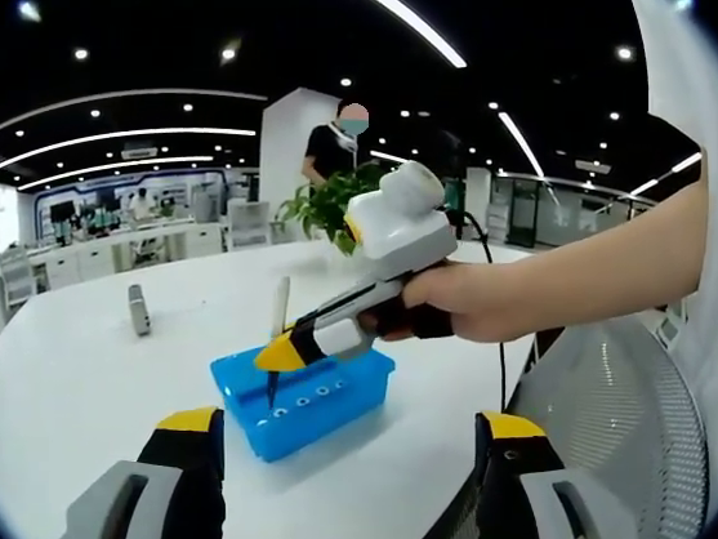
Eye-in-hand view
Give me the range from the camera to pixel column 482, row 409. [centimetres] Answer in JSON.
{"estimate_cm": 26.2}
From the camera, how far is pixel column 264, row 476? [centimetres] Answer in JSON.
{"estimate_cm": 17.2}
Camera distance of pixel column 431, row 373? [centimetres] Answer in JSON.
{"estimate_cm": 34.0}
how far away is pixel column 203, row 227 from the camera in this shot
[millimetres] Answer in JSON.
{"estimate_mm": 2393}
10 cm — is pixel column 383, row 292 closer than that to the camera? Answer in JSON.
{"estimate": false}
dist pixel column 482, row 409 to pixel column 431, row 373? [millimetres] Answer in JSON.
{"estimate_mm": 93}
